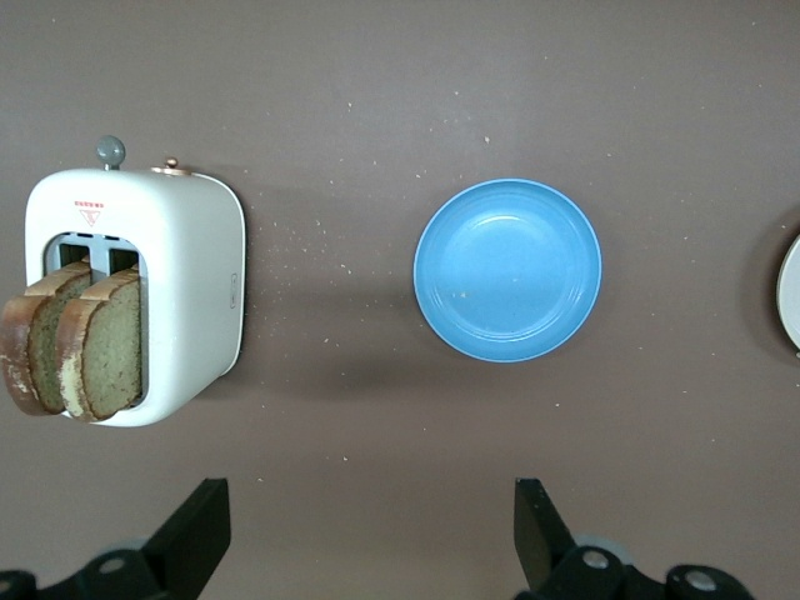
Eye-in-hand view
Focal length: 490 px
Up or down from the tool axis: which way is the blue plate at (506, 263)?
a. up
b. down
a. up
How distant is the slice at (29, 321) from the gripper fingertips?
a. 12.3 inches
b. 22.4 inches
a. 12.3 inches
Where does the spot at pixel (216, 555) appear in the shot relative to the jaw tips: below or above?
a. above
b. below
b. below
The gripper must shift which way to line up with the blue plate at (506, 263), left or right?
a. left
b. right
b. right
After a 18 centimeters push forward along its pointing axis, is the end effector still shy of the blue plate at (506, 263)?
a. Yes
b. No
a. Yes
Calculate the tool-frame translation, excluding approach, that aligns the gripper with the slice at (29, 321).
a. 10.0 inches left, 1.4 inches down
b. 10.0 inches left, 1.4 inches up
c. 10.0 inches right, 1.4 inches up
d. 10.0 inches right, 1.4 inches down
b. 10.0 inches left, 1.4 inches up
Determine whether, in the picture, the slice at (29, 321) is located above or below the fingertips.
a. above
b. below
a. above
